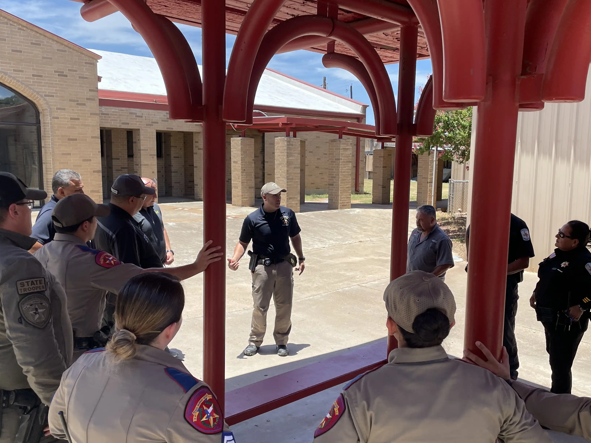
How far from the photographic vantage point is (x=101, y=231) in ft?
12.3

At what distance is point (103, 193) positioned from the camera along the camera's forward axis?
20634 mm

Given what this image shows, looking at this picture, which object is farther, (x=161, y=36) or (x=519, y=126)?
(x=519, y=126)

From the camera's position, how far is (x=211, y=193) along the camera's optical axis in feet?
10.6

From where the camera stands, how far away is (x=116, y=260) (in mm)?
2862

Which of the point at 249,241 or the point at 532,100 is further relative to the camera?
the point at 249,241

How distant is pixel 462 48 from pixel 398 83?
2.49 m

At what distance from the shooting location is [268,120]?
17049 mm

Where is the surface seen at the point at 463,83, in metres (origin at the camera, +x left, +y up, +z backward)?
(-0.54, 0.44, -1.76)

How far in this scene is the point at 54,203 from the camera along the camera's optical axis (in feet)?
13.7

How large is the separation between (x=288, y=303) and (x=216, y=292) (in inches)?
97.2

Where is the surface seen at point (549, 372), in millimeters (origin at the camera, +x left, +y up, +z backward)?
(-2372, -1409, -5086)

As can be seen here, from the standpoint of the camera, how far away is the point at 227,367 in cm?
527

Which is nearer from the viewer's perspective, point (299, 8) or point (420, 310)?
point (420, 310)

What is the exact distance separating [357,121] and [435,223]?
20.7 meters

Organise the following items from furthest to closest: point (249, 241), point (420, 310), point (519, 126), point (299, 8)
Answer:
point (519, 126), point (249, 241), point (299, 8), point (420, 310)

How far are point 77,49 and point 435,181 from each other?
11.6 meters

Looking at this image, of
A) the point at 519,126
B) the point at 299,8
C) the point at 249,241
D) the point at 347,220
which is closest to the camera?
the point at 299,8

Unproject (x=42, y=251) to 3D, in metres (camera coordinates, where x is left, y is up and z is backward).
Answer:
(1.31, -0.16, -2.91)

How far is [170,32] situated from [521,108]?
6.45 ft

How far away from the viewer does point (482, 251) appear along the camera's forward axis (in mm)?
2012

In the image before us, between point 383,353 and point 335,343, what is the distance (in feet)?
3.62

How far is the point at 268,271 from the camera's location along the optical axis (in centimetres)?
570
